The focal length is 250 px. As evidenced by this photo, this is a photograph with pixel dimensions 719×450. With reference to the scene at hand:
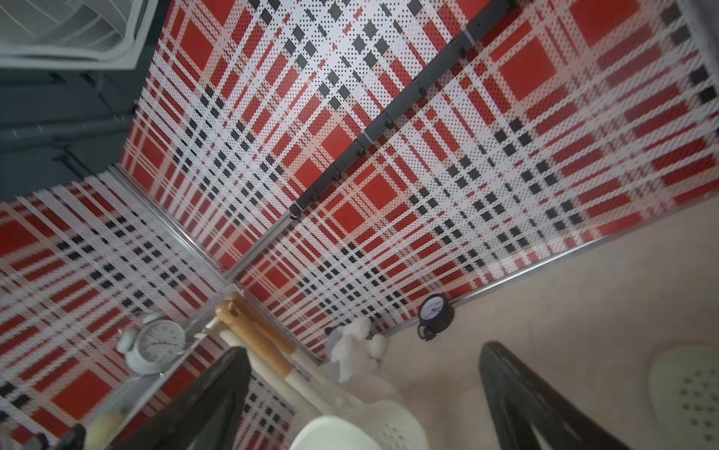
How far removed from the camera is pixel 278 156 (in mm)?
654

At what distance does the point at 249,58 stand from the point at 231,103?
115 mm

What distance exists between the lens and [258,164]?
26.84 inches

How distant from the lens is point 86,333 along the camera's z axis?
0.618 metres

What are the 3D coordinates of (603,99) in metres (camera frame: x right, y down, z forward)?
(0.418, -0.197, 0.435)

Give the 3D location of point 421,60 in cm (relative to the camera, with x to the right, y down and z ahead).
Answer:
(11.4, -28.5, 48.1)

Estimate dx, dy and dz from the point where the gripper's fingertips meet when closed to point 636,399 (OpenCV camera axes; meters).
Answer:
(0.338, 0.155, 0.216)

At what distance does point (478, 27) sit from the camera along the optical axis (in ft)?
1.338

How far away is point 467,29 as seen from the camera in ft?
1.353

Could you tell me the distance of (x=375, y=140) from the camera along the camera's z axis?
53.3cm

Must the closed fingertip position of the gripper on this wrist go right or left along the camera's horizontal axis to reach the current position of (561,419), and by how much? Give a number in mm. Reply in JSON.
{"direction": "right", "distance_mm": 48}

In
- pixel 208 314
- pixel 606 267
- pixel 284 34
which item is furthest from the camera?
pixel 208 314

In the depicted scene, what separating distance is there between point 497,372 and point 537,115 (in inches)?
21.08

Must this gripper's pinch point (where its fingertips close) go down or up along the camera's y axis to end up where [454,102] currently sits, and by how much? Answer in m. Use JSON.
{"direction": "up", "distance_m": 0.270}

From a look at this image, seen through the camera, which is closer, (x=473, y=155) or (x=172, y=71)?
(x=473, y=155)

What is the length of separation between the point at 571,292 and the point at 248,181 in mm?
788

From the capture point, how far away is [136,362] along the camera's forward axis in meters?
0.598

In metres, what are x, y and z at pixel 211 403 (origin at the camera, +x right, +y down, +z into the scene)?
(-0.044, 0.050, 0.074)

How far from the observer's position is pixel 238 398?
0.090 meters

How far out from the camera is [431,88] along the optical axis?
49.7cm

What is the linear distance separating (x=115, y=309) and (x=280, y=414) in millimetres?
571

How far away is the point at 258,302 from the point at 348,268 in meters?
0.410

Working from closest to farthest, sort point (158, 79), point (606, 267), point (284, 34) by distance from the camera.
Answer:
point (606, 267)
point (284, 34)
point (158, 79)

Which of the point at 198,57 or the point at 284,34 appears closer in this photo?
the point at 284,34

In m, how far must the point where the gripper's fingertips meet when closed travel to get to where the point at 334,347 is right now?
0.655

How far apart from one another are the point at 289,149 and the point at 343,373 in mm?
546

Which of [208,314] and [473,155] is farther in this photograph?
[208,314]
